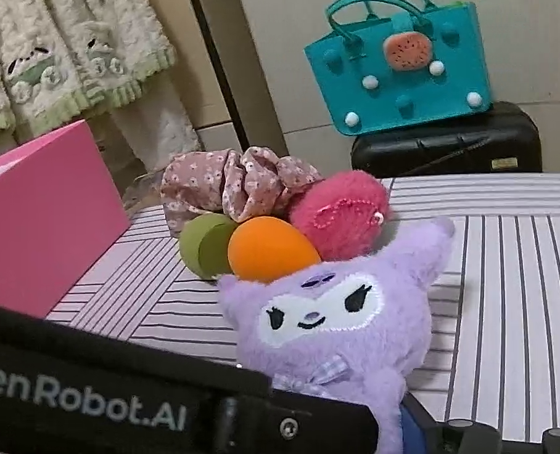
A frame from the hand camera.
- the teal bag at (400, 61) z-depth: 711 millimetres
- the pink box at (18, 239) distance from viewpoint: 295 millimetres
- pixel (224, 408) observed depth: 70 millimetres
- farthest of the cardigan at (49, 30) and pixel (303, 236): the cardigan at (49, 30)
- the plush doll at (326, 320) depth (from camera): 155 millimetres
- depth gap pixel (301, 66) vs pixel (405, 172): 193 millimetres
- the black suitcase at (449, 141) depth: 737 millimetres
